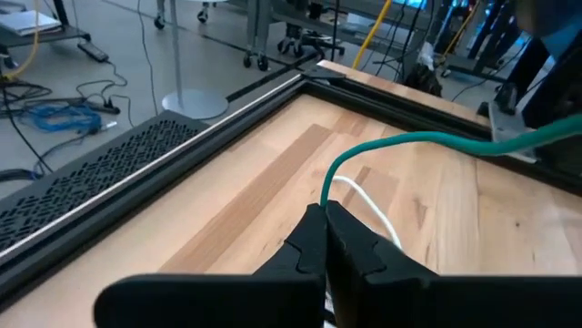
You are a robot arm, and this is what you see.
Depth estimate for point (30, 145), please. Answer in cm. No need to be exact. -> 134 centimeters from the camera.
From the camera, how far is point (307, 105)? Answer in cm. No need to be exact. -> It's 44 centimeters away.
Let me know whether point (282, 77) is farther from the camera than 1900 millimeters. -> yes
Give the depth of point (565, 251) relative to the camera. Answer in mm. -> I'd say 285 millimeters.
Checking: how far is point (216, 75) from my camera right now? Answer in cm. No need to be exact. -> 226 centimeters.
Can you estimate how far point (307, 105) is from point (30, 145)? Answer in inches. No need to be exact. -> roughly 60 inches
